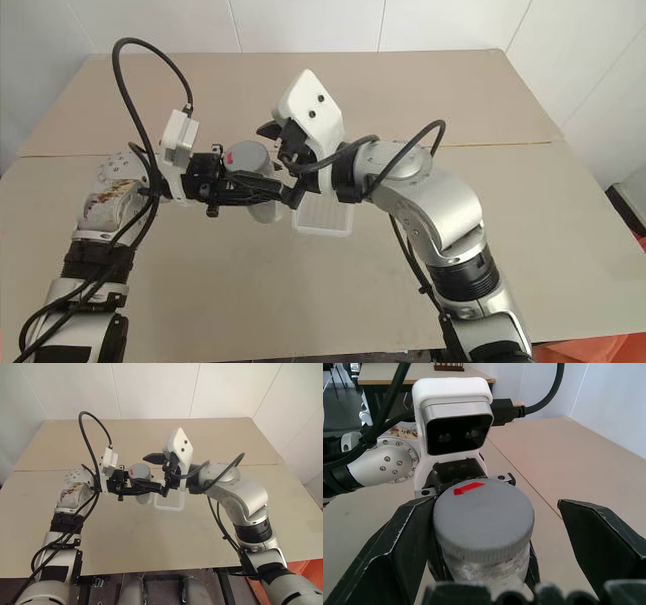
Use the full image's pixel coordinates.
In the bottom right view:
Straight-line distance, pixel x=414, y=393 to the lid seen at x=483, y=517: 7.9 centimetres.
Measured from the camera, the lid seen at x=483, y=517 is 8.7 centimetres away.
The distance between the lens and pixel x=527, y=515 is 8.9 centimetres.
